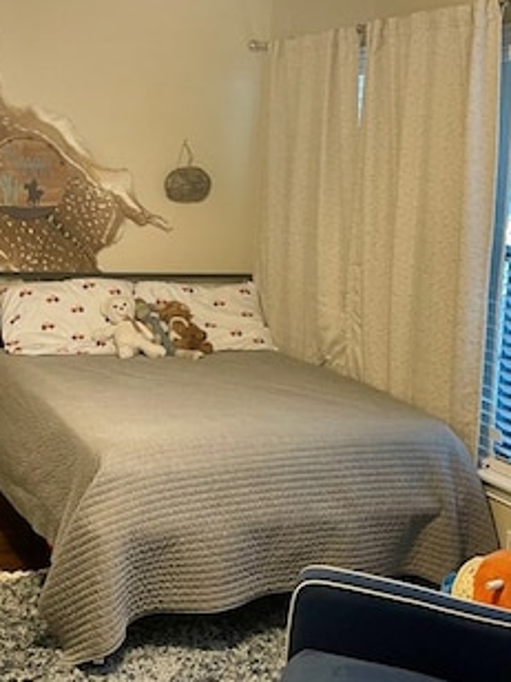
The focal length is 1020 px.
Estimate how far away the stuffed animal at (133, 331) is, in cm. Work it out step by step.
Edges: (98, 335), (165, 335)
True span ~ 28.6 cm
Apparent span = 165 - 98 = 67 px
Distance from the camera = focal length * true span / apparent span = 1020 * 28.6 / 67 = 435.4 cm
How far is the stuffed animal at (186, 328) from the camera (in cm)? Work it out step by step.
Edges: (170, 301), (196, 356)
True span ~ 26.3 cm
Apparent span = sqrt((196 - 170)**2 + (356 - 301)**2) = 61 px
Distance from the camera = focal length * true span / apparent span = 1020 * 26.3 / 61 = 439.8 cm
